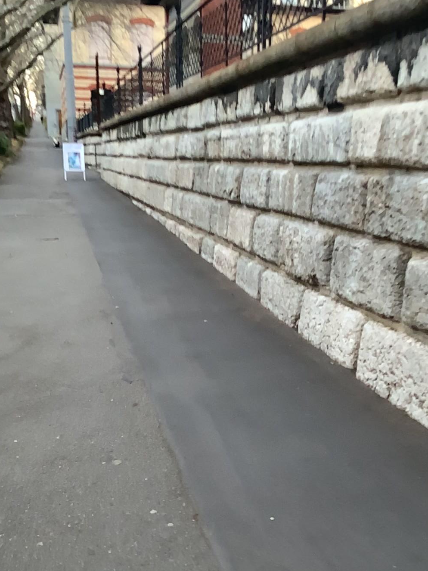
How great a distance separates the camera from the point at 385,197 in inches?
165

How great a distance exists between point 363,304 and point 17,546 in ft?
8.77

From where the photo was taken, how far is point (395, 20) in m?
3.99

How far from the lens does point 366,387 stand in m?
4.20

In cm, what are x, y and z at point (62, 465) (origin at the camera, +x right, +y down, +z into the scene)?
(-71, 84, 321)

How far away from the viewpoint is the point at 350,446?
3.37 m

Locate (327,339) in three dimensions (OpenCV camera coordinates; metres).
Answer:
(0.82, 0.39, 4.89)

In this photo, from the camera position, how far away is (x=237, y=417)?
3.74 metres

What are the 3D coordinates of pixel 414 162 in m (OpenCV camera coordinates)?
(1.16, -0.71, 3.90)

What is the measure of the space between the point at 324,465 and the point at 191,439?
2.28 ft

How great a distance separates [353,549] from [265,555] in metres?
0.33

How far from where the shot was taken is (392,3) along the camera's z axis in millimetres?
3980

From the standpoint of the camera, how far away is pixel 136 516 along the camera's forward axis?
276cm

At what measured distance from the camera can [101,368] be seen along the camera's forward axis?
450cm

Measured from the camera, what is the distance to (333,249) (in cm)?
486
